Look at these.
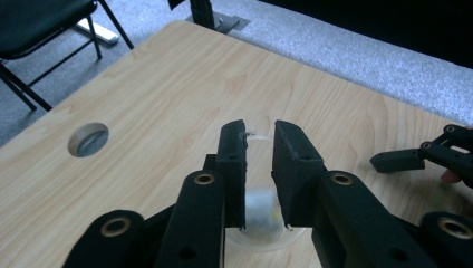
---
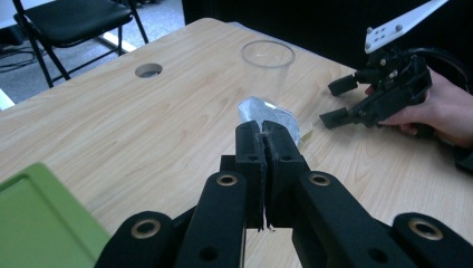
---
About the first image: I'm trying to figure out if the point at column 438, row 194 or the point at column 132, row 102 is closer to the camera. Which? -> The point at column 438, row 194 sits closer.
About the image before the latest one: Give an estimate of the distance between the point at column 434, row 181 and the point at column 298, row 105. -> Close to 0.156 meters.
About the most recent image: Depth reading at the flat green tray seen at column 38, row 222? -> Its depth is about 0.129 meters.
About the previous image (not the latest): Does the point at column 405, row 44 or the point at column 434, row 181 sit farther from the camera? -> I'd go with the point at column 405, row 44.
